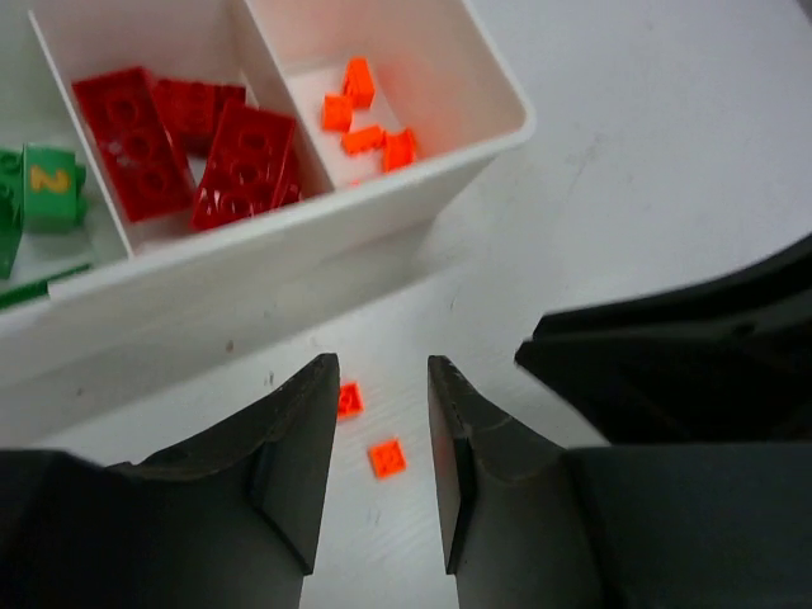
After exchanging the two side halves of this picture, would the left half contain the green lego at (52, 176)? No
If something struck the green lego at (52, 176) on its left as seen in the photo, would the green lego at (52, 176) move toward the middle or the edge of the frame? The middle
